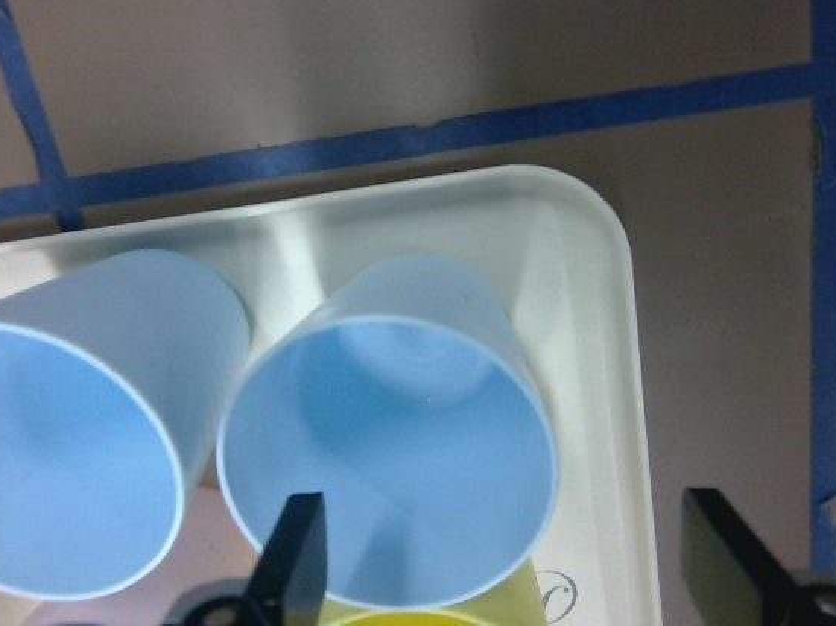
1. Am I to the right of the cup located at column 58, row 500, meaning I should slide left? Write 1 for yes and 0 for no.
1
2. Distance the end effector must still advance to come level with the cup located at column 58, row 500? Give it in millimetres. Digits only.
27
